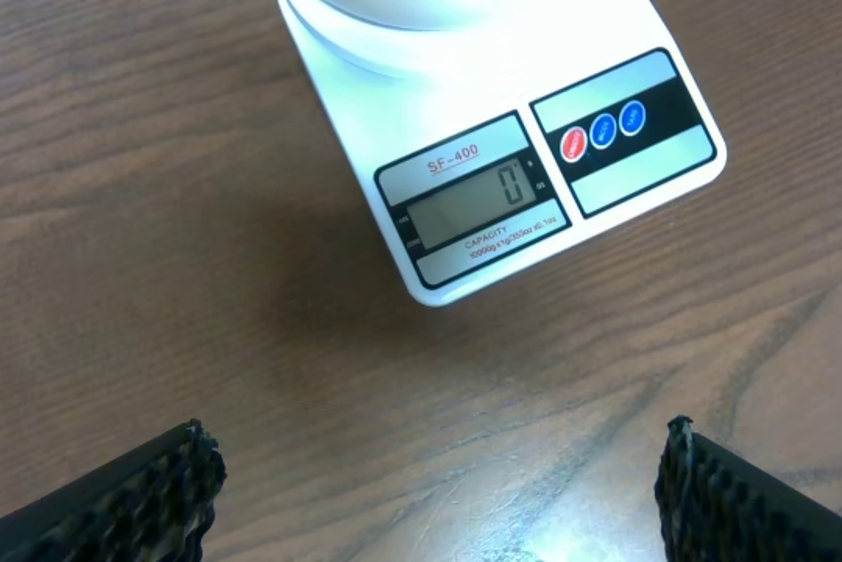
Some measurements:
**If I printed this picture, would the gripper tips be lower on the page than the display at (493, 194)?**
Yes.

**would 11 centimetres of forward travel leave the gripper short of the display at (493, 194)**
Yes.

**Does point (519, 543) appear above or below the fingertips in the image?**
Below.

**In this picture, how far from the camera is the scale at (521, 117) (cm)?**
21.6 centimetres.

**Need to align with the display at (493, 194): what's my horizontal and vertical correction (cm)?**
Right 2.1 centimetres and up 1.1 centimetres.

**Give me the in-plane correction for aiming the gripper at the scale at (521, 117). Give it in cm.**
Right 3.3 centimetres and up 4.0 centimetres.

